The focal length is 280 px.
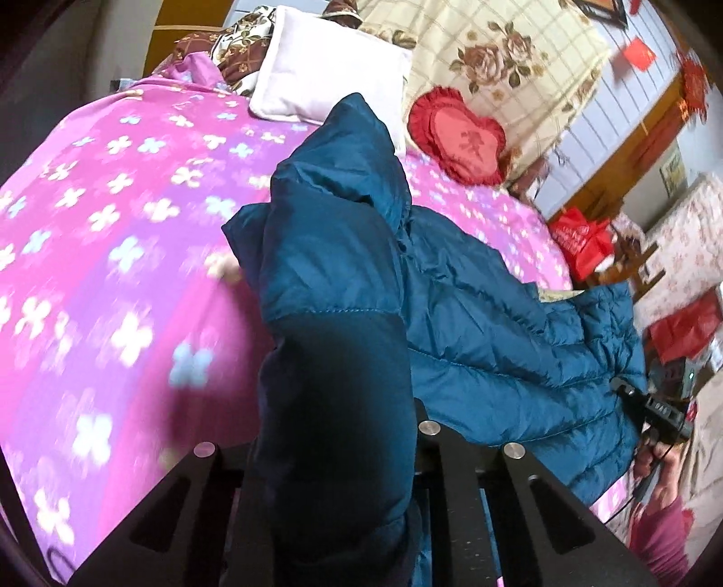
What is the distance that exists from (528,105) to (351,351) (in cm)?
117.2

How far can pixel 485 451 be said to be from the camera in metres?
0.069

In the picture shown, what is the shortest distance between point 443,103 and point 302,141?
0.625 m

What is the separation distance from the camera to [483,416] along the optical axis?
161mm

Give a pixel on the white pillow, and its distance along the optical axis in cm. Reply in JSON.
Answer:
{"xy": [329, 76], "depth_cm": 46.8}

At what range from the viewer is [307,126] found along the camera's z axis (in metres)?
0.494

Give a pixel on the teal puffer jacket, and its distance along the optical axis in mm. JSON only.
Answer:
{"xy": [497, 325], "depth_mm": 191}

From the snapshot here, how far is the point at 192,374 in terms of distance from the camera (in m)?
0.176

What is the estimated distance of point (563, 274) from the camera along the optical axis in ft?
2.415

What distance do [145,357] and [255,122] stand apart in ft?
1.546

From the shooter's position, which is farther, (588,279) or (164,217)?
(588,279)

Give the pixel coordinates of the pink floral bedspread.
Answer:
[113, 271]

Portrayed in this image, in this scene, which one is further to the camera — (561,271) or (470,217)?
(561,271)

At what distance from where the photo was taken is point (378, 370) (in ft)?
0.270

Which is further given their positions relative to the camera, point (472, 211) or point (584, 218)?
point (584, 218)

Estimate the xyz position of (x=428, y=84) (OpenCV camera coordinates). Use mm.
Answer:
(221, -728, 697)

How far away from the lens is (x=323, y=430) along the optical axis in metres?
0.066

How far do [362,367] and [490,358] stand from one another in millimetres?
138

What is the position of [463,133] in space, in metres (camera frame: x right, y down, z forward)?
(0.354, -0.589, 0.793)

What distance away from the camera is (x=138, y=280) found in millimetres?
188
